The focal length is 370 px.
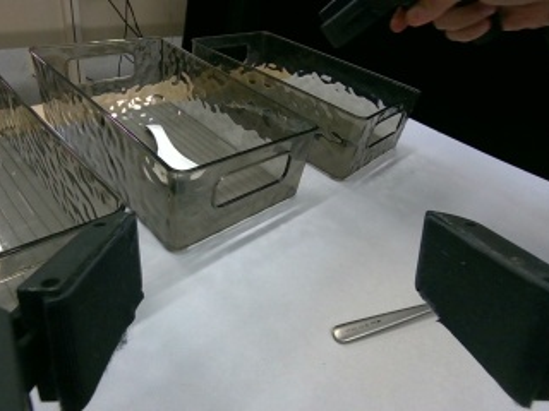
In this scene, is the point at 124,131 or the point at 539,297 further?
the point at 124,131

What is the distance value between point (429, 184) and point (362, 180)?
0.09 metres

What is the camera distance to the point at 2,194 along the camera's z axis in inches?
11.39

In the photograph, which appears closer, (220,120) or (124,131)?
(124,131)

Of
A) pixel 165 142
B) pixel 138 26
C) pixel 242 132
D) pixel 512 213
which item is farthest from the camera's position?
pixel 138 26

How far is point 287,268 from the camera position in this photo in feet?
0.98

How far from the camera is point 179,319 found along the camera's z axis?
0.24 m

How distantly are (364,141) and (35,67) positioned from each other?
34.5cm

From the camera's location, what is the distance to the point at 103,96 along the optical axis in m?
0.43

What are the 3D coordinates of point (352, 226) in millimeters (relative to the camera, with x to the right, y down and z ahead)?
(73, 20, 356)

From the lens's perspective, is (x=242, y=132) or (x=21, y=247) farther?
(x=242, y=132)

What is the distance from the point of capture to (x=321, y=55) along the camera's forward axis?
0.54 metres

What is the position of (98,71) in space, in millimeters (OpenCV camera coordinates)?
(-204, -156, 418)

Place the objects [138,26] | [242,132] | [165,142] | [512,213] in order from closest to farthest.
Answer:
1. [165,142]
2. [242,132]
3. [512,213]
4. [138,26]

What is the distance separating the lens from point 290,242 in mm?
322

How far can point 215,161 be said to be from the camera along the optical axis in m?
0.25

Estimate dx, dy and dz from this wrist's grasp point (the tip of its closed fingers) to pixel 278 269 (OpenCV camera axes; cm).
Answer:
(0.1, 4.3, 18.1)

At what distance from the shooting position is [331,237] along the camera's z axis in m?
0.34

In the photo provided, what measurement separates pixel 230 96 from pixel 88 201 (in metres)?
0.21

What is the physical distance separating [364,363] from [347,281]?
2.71 inches

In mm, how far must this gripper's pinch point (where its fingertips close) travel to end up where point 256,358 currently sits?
148

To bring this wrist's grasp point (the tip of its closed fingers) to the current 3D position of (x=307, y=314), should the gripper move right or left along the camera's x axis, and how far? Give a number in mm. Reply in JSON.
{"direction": "right", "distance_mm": 21}

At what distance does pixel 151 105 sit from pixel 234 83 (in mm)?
139

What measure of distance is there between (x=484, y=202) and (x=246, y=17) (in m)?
1.12

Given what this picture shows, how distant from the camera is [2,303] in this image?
21.7 cm

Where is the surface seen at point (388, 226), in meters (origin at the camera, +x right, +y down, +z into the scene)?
(0.109, 0.021, 0.367)

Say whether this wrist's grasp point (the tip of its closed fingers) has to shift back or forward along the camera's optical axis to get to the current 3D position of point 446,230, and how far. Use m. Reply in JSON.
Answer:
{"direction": "back", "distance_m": 0.026}
